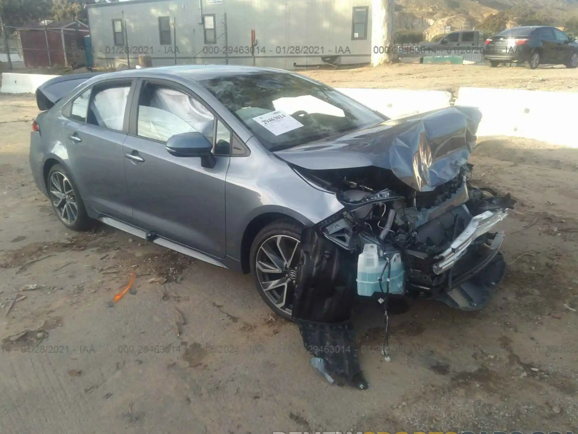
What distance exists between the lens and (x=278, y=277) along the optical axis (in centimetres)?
349

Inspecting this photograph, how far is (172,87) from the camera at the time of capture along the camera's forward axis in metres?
3.97

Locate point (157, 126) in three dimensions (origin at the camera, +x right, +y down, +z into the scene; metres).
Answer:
(-1.09, -0.75, 4.04)

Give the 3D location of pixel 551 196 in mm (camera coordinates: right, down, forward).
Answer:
(3128, -243, 5845)

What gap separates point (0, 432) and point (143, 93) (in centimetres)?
274

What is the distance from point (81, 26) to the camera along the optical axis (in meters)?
35.8

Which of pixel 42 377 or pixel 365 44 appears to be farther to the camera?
pixel 365 44

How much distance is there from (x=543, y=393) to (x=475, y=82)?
44.5 ft

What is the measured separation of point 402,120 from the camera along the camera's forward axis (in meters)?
4.05

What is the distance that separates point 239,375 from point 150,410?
1.87 feet

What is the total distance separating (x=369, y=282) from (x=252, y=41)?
2596 centimetres

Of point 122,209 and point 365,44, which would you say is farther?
point 365,44

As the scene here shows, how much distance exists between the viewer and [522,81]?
45.7ft

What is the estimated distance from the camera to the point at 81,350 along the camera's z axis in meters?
3.28

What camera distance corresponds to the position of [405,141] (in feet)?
10.4

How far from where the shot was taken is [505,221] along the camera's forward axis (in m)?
5.15

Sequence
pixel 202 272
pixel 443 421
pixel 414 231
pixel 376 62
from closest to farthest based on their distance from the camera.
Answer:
pixel 443 421 → pixel 414 231 → pixel 202 272 → pixel 376 62

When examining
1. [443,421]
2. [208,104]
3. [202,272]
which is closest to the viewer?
[443,421]

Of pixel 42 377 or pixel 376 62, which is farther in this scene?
pixel 376 62

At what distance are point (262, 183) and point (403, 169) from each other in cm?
94

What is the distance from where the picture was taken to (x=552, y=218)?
5178 mm

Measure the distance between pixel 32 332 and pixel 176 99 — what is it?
2.08m

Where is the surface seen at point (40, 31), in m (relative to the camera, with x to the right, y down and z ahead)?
(-16.47, -12.31, 32.21)
